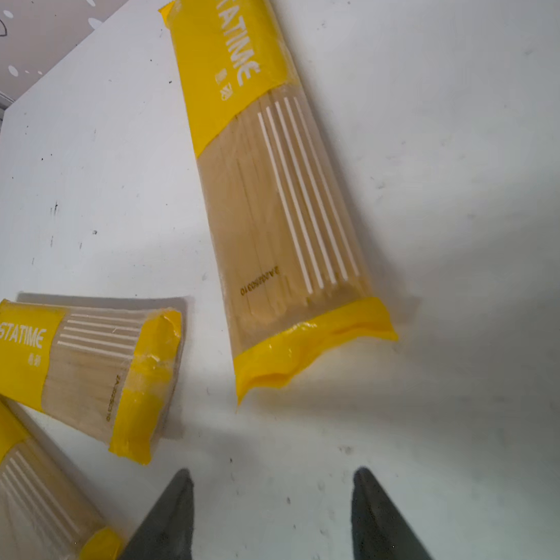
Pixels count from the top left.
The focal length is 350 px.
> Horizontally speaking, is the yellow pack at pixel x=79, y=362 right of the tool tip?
No
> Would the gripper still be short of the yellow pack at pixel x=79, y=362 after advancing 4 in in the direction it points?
Yes
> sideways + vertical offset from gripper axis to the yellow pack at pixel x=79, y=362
Left by 5.6 in, down by 2.9 in
